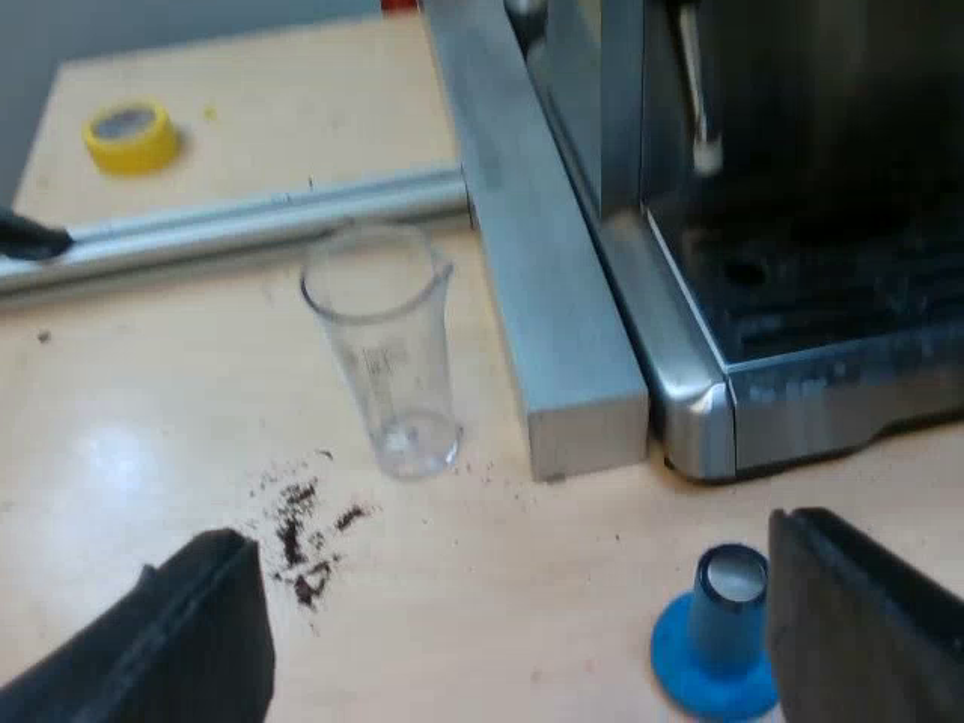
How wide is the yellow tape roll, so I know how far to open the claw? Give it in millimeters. 54
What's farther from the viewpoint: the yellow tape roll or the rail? yellow tape roll
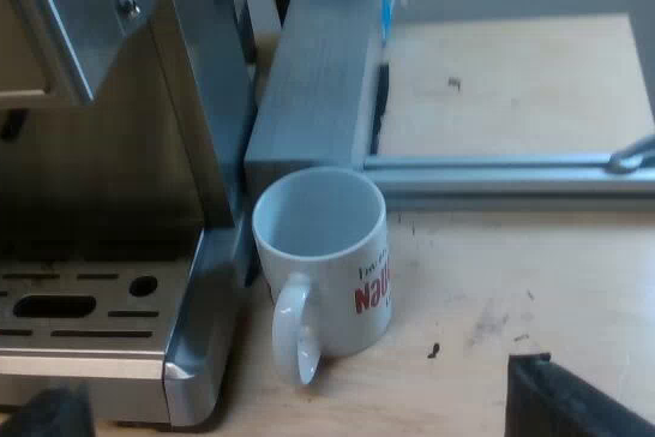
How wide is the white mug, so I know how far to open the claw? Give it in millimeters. 75
